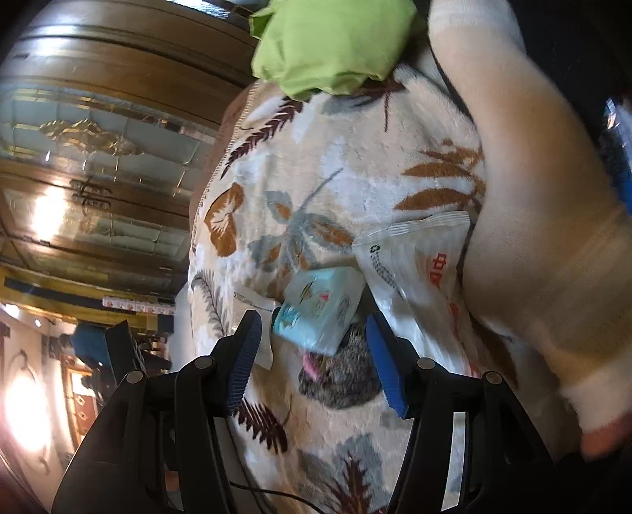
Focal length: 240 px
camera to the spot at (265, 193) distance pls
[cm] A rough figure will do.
28 centimetres.
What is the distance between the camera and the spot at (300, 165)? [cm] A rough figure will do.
24 centimetres.
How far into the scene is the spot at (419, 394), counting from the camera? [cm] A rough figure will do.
6 centimetres.
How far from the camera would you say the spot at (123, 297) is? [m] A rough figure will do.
1.97 metres.
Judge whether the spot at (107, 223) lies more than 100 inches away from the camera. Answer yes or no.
No.
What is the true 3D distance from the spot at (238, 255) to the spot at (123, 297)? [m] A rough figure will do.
2.58 metres.
